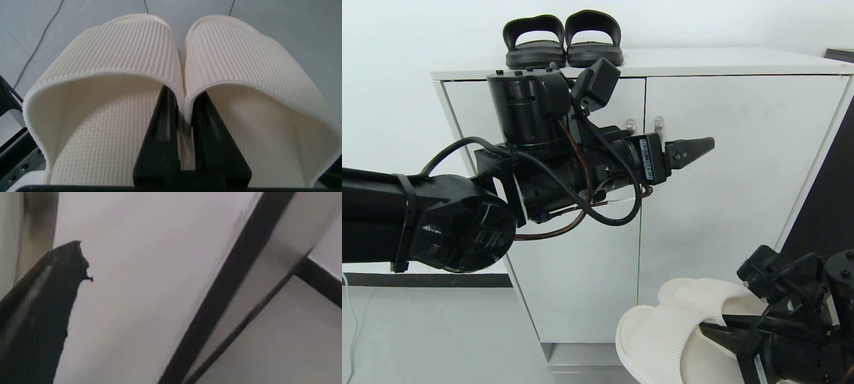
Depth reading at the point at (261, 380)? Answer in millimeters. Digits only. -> 980
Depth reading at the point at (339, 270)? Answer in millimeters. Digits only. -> 1161
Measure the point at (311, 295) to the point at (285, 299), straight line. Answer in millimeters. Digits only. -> 114
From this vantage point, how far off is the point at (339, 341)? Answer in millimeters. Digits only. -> 1166
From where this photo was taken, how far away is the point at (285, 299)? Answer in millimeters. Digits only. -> 1202
